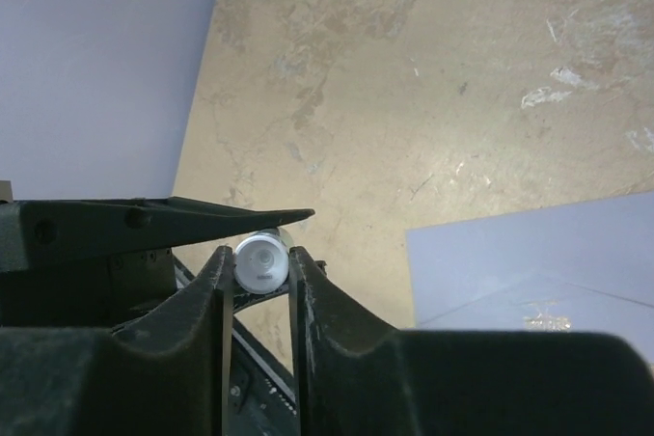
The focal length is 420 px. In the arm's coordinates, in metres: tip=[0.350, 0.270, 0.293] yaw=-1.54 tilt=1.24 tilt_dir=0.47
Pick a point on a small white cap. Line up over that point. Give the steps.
Small white cap: pixel (262, 258)
Going straight down, the gripper lands at: (538, 292)
Gap right in the image ≈ 0.002 m
Gap up in the image ≈ 0.009 m
Image right, in the arm's axes = (cos(yaw), sin(yaw)) = (cos(-1.54), sin(-1.54)) = (0.031, -1.000)
Image up, in the arm's axes = (-sin(yaw), cos(yaw)) = (1.000, 0.031)
Move = gap right · image right + gap up · image up = 0.002 · (0.031, -1.000) + 0.009 · (1.000, 0.031) = (0.009, -0.002) m
Target = tip + move = (0.350, 0.270) + (0.009, -0.002) = (0.359, 0.268) m
Length of the move = √(0.009² + (-0.002)²) = 0.009 m
Lined up to begin with (within 0.02 m)? 0.009 < 0.02, so yes
